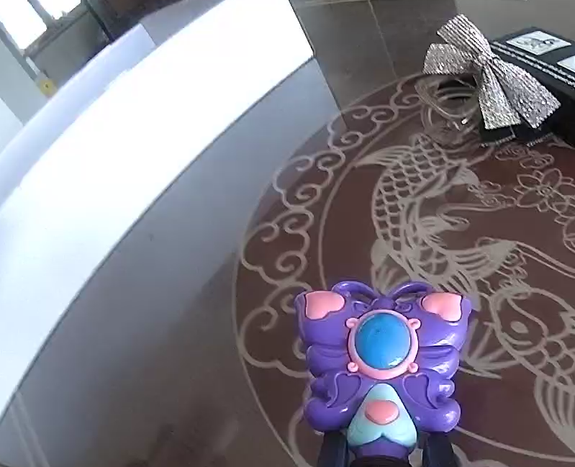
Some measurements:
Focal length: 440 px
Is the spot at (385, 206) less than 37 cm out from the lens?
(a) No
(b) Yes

b

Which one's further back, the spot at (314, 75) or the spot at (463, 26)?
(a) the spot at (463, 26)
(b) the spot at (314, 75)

b

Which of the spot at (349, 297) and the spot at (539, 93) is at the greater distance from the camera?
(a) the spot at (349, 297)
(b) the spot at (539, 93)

b

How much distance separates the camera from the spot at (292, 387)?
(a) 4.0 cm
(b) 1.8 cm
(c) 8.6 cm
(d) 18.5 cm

d

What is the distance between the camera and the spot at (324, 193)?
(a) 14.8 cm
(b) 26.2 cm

b

